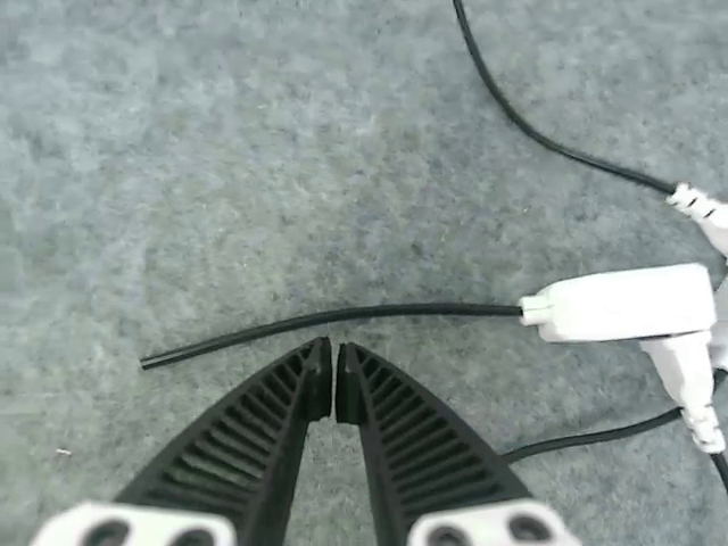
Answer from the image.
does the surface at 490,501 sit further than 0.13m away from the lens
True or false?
False
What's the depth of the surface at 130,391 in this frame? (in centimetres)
16.4cm.
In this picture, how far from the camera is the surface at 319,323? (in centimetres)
Roughly 17.2cm from the viewpoint.
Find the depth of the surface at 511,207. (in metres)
Looks like 0.187m.
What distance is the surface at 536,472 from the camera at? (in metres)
Maybe 0.170m.
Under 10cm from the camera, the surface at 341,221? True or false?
False
